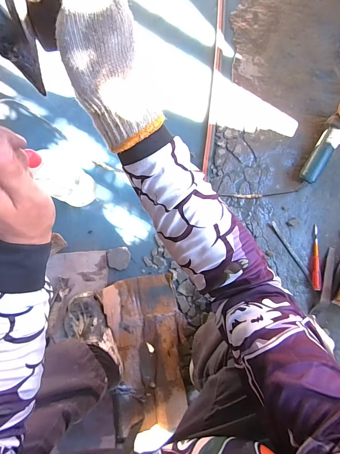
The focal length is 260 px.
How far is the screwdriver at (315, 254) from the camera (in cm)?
79.7
